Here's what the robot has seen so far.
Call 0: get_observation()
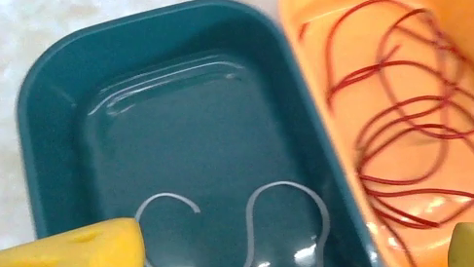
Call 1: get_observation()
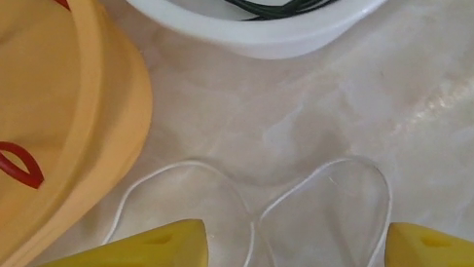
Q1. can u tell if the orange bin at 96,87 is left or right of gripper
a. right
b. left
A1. b

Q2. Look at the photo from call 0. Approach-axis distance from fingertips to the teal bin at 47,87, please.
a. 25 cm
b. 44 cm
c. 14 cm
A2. c

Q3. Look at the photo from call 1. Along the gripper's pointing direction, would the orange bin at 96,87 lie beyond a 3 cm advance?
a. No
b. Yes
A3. a

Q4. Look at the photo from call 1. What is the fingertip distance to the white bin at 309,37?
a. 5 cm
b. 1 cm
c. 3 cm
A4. a

